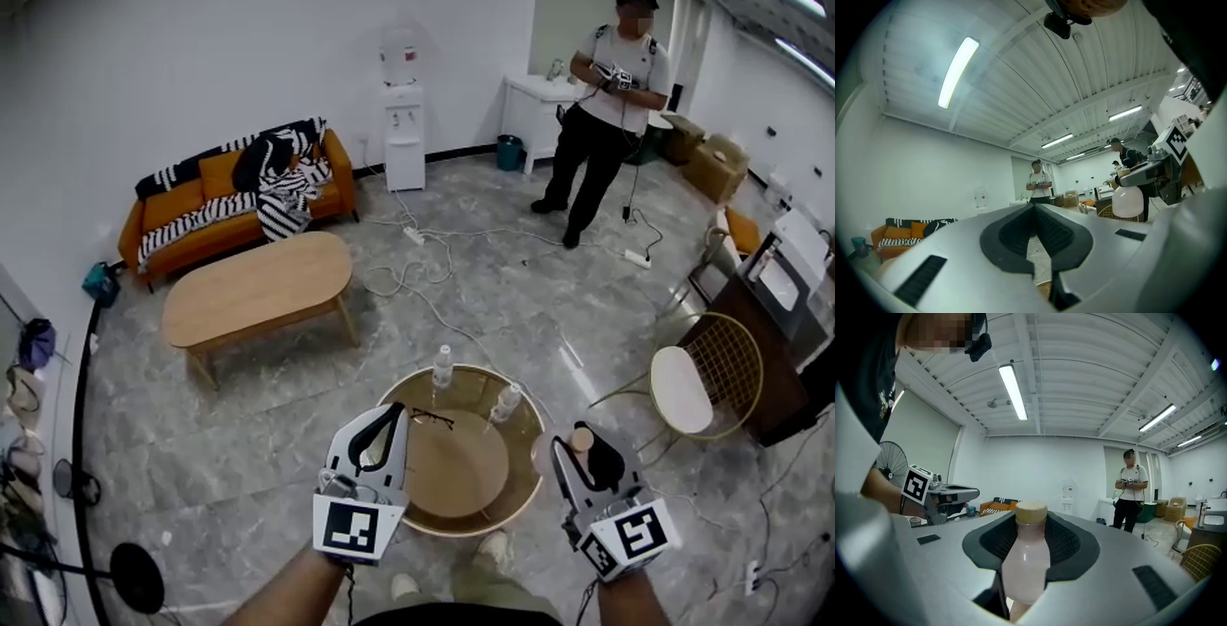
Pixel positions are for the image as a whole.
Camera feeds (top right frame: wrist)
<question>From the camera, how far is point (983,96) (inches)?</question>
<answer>58.3 in</answer>
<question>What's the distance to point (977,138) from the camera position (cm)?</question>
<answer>242.1 cm</answer>
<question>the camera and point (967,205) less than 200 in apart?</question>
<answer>Yes</answer>
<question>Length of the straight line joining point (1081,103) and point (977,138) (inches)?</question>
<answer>114.4 in</answer>
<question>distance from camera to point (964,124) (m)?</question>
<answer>2.030 m</answer>
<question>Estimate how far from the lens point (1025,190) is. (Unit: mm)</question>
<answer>3561 mm</answer>
